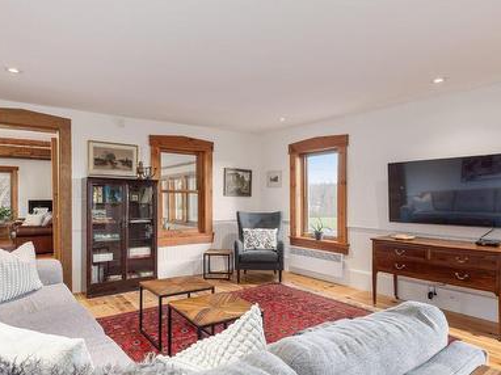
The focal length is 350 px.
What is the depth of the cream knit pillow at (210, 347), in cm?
102.0
